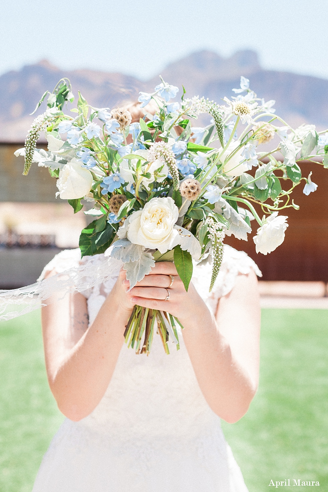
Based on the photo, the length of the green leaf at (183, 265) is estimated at 66 millimeters.
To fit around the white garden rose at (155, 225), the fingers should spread 73 millimeters.
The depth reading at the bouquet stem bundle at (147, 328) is 1068 millimeters.
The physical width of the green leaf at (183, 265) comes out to 24 millimeters.
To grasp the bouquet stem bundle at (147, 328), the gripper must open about 78 millimeters.
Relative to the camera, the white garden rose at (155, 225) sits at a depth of 848 millimeters.
